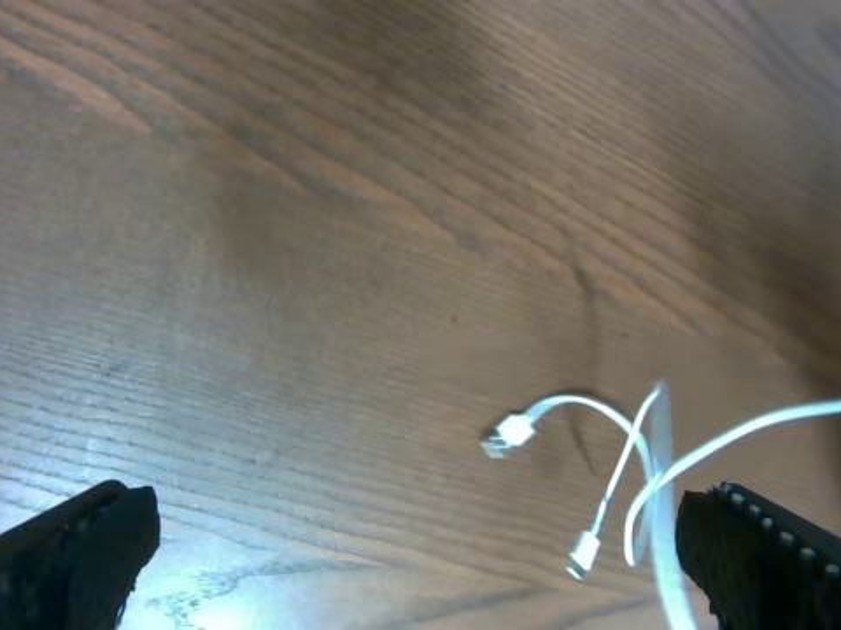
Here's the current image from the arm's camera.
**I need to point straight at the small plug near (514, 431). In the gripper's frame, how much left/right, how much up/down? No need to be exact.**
right by 5 cm, then down by 14 cm

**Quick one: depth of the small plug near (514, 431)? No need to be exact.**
about 33 cm

